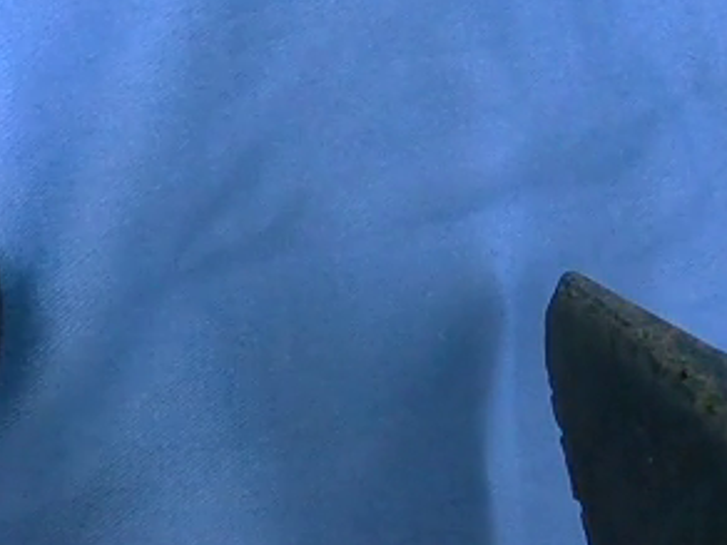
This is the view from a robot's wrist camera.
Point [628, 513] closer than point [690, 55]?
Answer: Yes.
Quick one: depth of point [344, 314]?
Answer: 161 mm.
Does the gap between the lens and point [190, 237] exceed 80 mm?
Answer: Yes.
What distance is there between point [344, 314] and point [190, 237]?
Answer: 29 mm.
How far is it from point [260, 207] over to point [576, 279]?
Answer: 49 mm.
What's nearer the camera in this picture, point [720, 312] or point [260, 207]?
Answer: Point [260, 207].
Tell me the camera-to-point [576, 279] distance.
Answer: 145 mm.
